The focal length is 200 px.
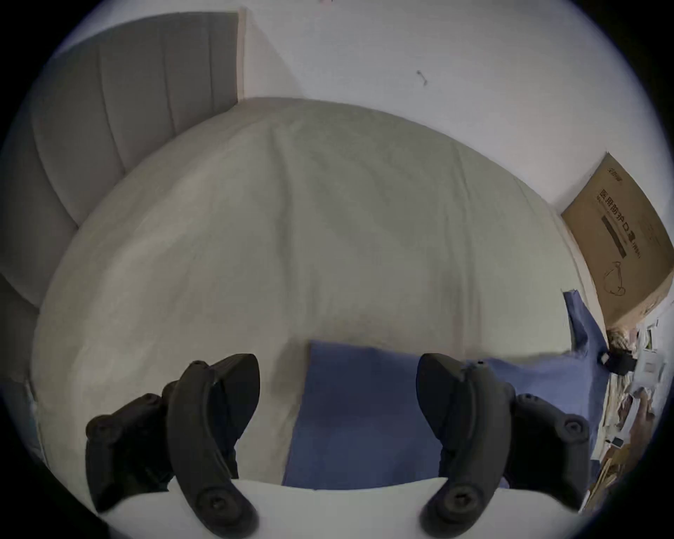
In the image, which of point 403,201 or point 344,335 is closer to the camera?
point 344,335

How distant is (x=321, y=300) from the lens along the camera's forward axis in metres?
0.142

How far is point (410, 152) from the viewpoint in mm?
323

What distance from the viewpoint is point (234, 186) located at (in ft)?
0.639

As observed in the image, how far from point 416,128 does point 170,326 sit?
668 mm

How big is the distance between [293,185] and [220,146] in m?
0.181

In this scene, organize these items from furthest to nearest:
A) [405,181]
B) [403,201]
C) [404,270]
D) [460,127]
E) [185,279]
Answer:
[460,127] > [405,181] > [403,201] > [404,270] > [185,279]

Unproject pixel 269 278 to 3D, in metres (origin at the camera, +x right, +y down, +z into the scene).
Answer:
(-0.051, 0.006, 0.144)

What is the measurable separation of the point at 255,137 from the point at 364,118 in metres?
0.295

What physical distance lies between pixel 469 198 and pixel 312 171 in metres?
0.257

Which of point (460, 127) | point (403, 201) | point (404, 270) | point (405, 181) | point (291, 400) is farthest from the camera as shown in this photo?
point (460, 127)

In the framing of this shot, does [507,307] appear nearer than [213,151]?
Yes

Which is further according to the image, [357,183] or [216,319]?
[357,183]

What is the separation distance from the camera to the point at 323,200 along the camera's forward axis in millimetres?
200

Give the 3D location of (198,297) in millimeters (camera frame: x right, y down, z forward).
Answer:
(-104, 20, 126)

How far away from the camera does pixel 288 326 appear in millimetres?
128

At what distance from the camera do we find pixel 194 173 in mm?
203

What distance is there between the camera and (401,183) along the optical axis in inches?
9.76

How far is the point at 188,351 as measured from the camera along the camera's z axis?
0.342ft

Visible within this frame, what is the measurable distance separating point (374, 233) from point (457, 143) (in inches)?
23.13

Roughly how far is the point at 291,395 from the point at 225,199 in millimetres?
194

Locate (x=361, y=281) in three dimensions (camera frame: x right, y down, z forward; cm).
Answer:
(1.9, 0.9, 15.6)

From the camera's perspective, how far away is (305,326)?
130 mm
